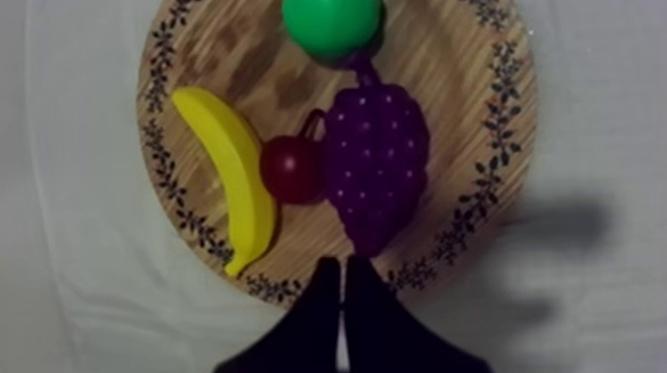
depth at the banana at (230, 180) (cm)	32.0
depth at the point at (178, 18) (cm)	34.7
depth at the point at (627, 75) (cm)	24.8
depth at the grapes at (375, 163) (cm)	26.7
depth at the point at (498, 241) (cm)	29.9
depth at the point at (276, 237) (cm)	35.3
